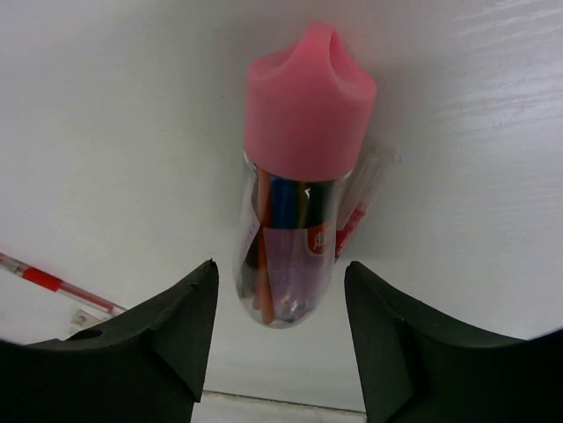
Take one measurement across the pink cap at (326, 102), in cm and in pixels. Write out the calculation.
Real size ≈ 3.9 cm
Endpoints: (247, 98), (372, 105)
Apparent size = sqrt((372 - 247)^2 + (105 - 98)^2) = 125 px
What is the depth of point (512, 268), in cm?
16.9
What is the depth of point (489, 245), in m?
0.163
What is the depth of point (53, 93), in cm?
16.5
